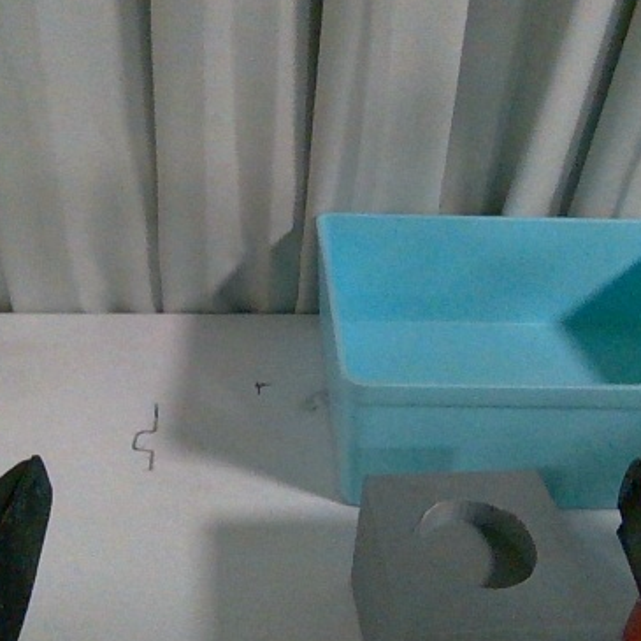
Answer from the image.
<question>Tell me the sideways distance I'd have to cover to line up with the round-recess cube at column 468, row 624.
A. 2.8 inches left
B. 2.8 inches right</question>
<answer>B.</answer>
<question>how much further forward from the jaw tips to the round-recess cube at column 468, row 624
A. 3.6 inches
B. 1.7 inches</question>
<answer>A.</answer>
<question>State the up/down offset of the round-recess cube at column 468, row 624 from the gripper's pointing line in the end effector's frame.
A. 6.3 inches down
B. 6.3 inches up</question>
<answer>A.</answer>
